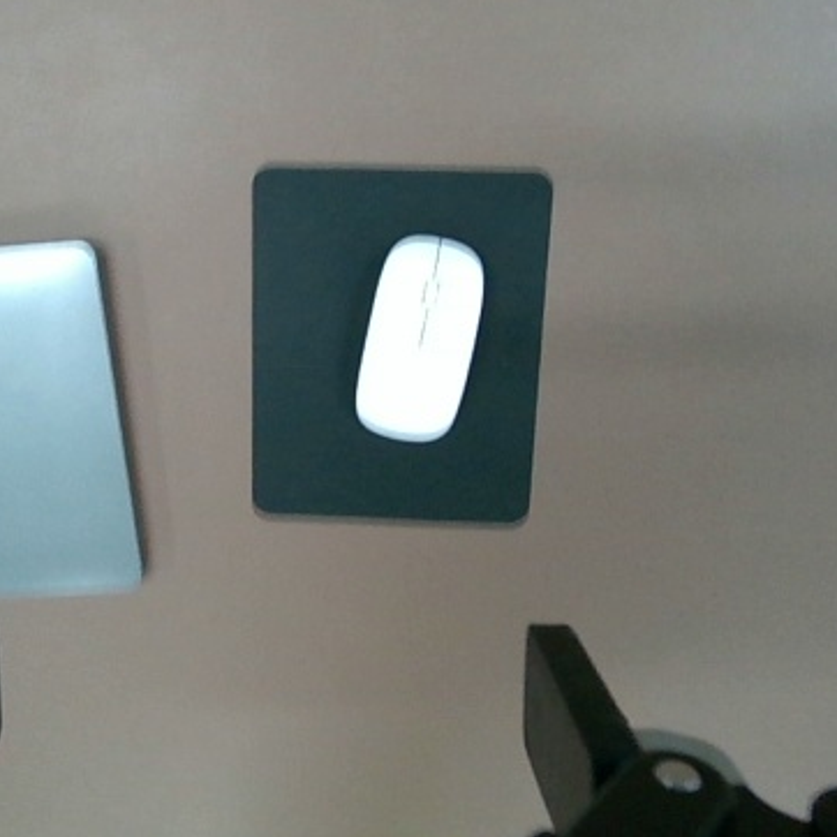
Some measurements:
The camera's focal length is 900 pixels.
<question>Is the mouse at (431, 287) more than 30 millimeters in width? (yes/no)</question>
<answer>Yes.</answer>
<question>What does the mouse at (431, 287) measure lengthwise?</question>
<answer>116 millimeters.</answer>
